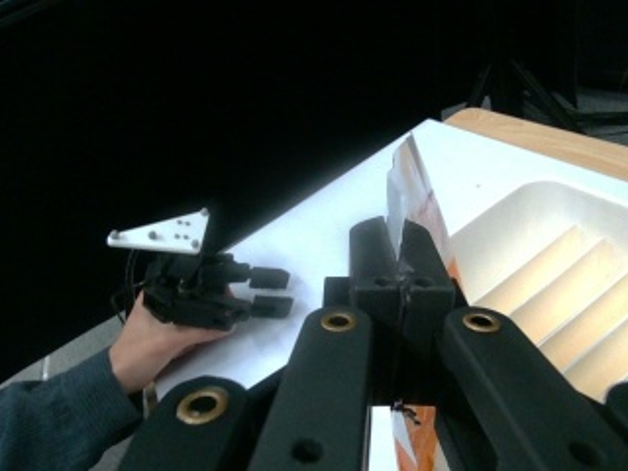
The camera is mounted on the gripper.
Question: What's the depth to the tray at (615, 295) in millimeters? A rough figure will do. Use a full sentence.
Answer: Looking through the camera, the tray at (615, 295) is about 270 mm away.

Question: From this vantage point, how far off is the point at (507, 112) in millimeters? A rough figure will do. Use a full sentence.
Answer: The distance from the camera to the point at (507, 112) is 1476 mm.

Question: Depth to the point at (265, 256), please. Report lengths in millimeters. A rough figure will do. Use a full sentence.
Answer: Measured from the camera, the point at (265, 256) is 550 mm away.

